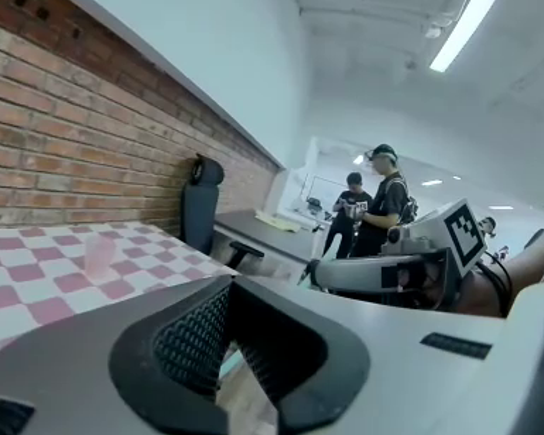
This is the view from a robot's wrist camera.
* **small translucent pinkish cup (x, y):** (101, 256)
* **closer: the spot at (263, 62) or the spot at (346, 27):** The spot at (263, 62).
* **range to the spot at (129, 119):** 635 millimetres.
